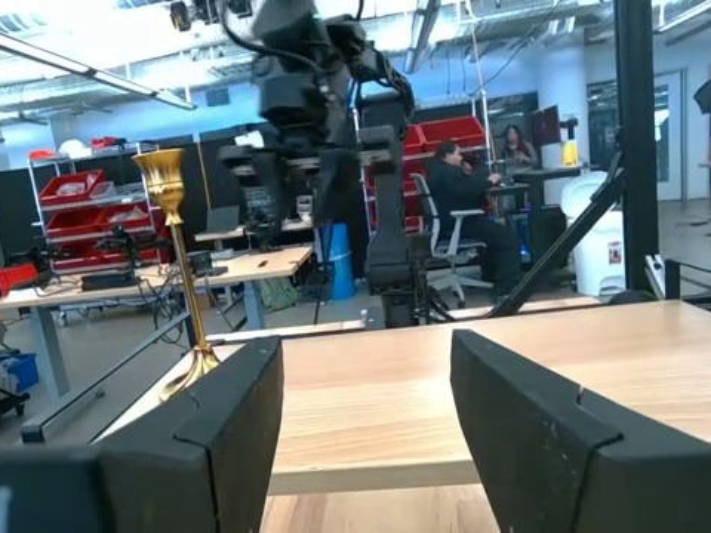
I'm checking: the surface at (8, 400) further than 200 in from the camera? No
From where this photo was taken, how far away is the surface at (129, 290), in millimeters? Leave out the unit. 2156
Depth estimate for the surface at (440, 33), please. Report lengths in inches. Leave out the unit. 171.9
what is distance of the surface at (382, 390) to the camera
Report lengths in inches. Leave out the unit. 11.3
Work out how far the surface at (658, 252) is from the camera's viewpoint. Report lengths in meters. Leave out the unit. 0.736
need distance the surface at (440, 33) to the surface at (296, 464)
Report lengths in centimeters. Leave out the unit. 475.6
